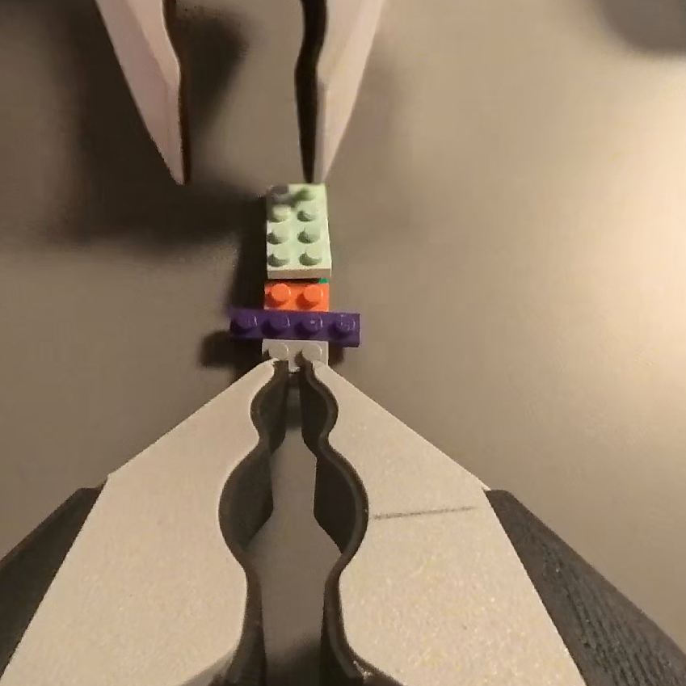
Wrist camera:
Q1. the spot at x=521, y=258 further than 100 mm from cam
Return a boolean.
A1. True

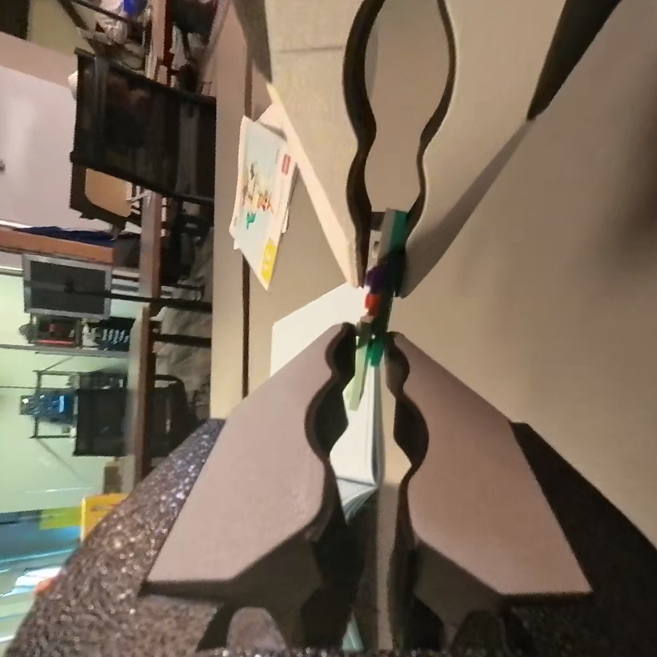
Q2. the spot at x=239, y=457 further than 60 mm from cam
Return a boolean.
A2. True

